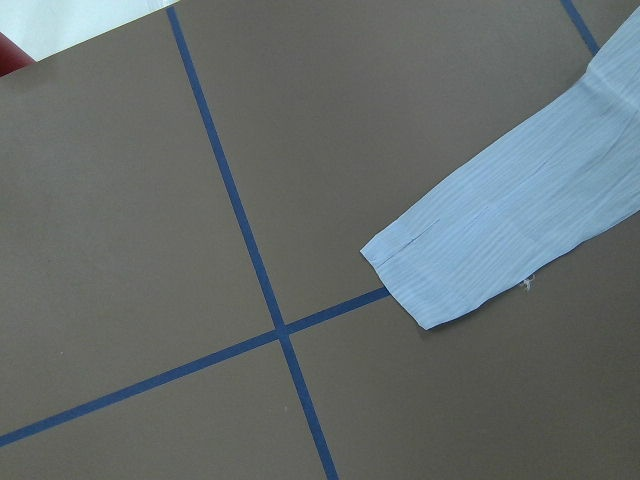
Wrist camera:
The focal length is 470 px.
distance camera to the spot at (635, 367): 16.3 in
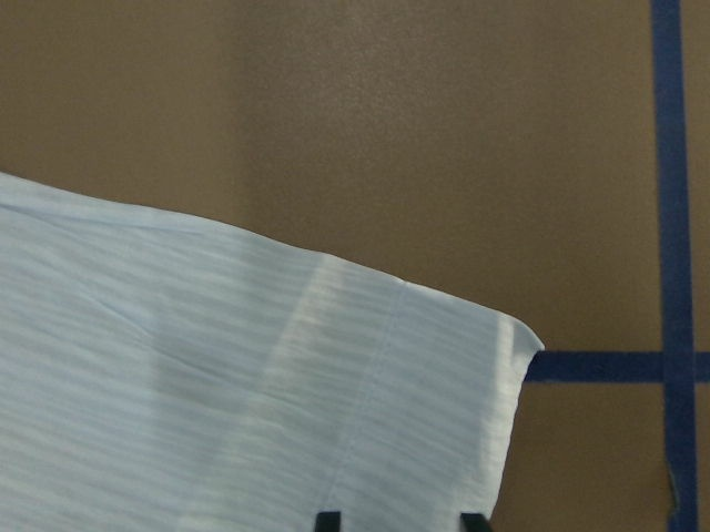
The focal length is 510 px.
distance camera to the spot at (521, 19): 6.8 in
